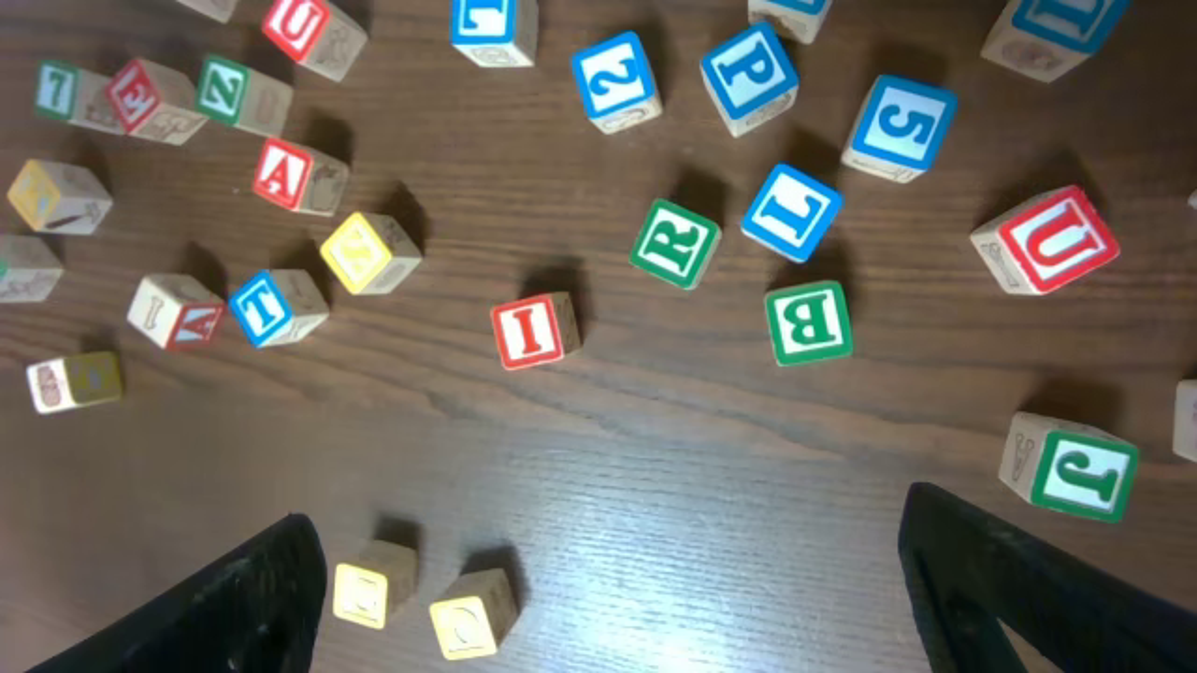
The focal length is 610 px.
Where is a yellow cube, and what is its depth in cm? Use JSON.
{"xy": [475, 610], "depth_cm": 29.3}
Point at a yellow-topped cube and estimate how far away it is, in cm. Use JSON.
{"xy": [367, 251], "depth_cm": 29.3}
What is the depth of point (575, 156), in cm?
29.3
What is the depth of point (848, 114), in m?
0.260
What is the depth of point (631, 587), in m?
0.304
